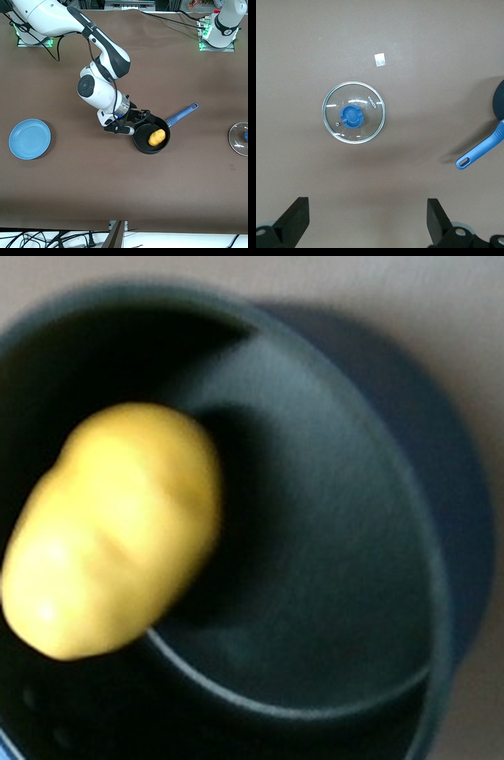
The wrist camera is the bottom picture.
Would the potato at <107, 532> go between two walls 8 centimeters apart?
Yes
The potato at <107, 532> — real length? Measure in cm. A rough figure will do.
Approx. 9 centimeters
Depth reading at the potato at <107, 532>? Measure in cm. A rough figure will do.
Approx. 26 centimeters
